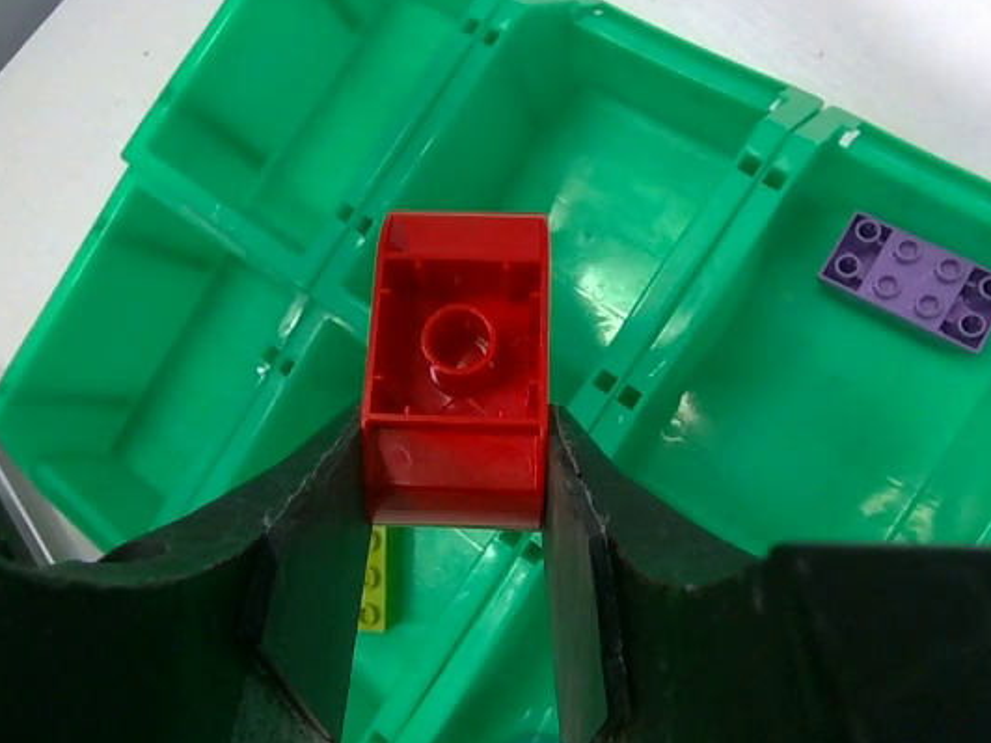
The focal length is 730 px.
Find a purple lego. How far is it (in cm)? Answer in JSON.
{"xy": [889, 267], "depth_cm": 28.5}
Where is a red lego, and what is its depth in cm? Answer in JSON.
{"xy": [455, 406], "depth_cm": 14.3}
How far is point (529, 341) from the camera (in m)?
0.146
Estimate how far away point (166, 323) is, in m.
0.387
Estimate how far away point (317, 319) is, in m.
0.289
